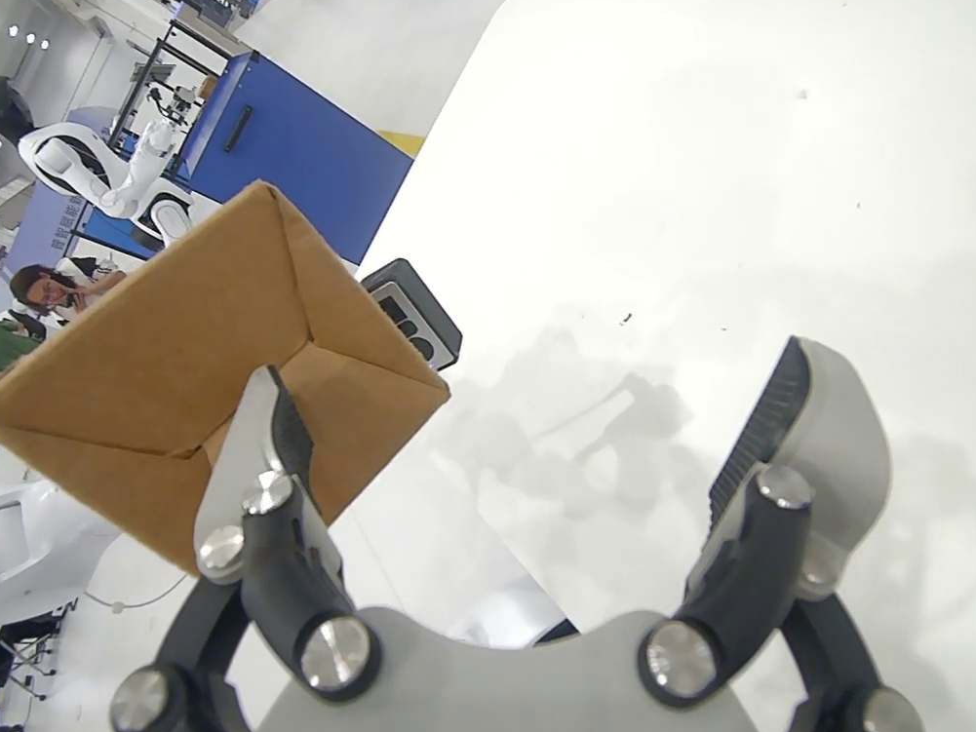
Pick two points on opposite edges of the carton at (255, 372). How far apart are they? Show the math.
Physical span: about 8.8 cm
Opposite edges: (94, 508), (359, 285)
Span in the image = sqrt((359 - 94)^2 + (508 - 285)^2) = 346 px
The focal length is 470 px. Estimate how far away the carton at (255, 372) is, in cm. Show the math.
Distance from the camera = focal length * physical span / span in the image = 470 * 8.8 / 346 = 12.0 cm
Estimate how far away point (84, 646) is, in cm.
308.1
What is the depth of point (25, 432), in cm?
9.8
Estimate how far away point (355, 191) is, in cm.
141.0
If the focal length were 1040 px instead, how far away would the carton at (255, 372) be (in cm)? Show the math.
Distance from the camera = focal length * physical span / span in the image = 1040 * 8.8 / 346 = 26.5 cm
